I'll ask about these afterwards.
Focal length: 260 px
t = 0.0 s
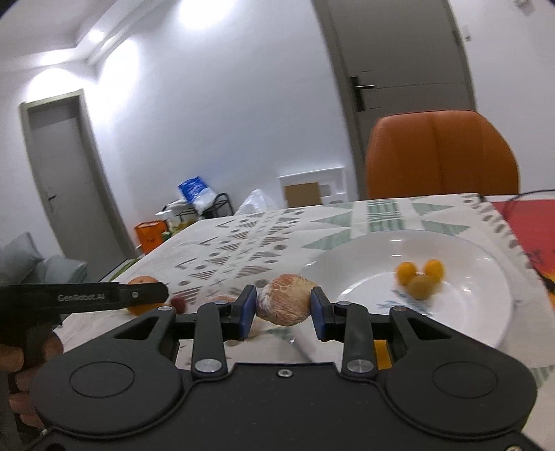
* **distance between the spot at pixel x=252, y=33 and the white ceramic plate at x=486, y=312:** 6 feet.
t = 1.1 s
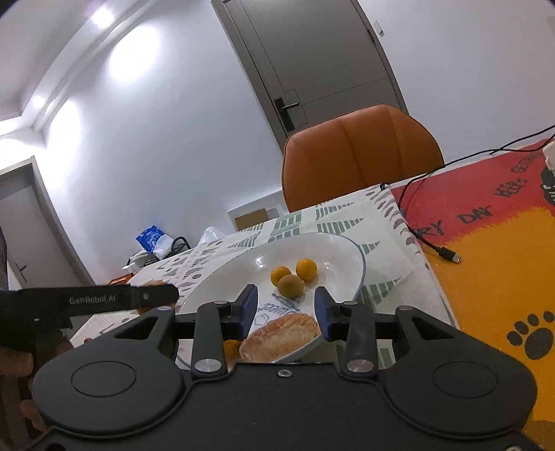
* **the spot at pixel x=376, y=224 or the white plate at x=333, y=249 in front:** The white plate at x=333, y=249.
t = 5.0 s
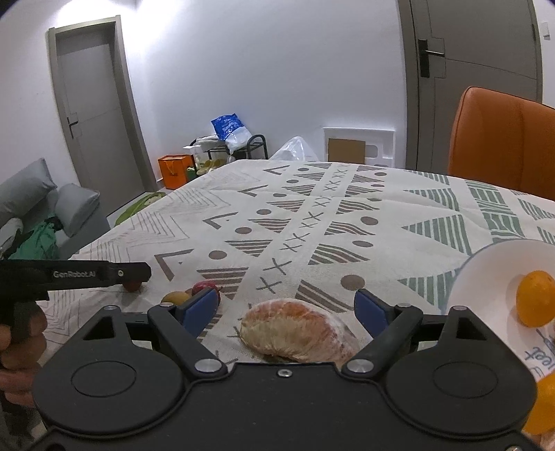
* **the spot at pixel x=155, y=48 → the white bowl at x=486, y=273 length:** 9 feet.
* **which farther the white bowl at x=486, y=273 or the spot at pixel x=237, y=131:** The spot at pixel x=237, y=131.
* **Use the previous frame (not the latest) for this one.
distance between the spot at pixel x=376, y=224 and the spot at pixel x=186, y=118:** 6 feet.
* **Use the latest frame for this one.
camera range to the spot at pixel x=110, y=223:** 7 feet.
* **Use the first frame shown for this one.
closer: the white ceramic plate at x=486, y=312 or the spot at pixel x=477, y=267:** The white ceramic plate at x=486, y=312.
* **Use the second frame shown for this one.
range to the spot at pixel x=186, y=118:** 5 feet.
